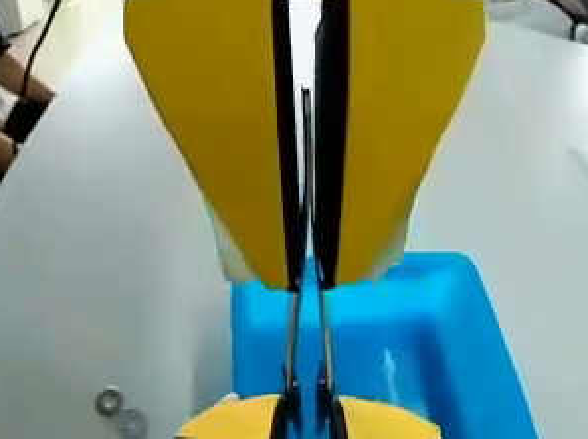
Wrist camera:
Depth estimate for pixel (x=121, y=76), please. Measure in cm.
43.2 centimetres
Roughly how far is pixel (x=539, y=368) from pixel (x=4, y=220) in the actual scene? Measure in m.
0.385 metres
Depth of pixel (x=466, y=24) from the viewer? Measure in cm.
5.2 centimetres
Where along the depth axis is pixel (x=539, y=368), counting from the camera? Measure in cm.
21.1 centimetres
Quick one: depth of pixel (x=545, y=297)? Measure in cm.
24.9 centimetres
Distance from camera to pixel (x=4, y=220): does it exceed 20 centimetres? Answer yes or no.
yes
